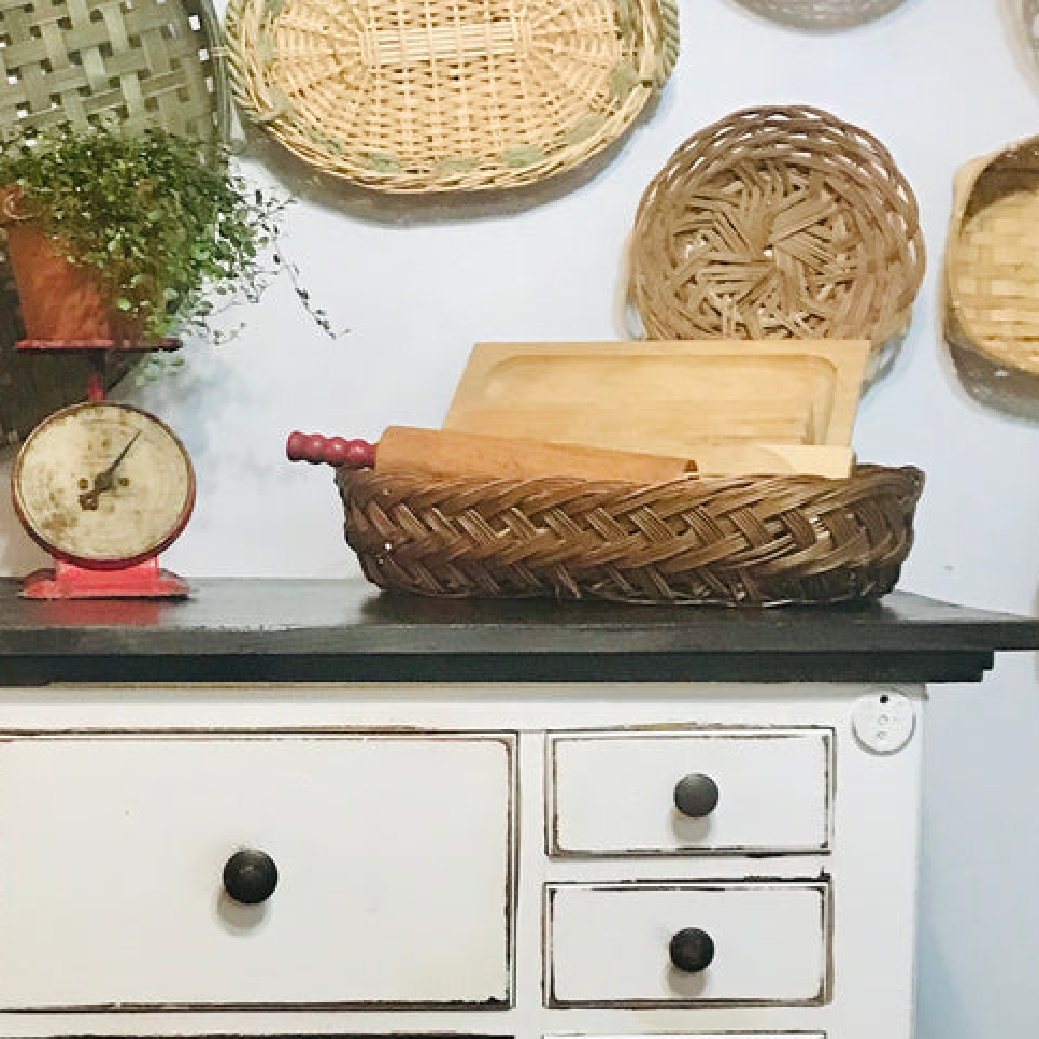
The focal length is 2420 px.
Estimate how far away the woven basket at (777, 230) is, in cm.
253.5
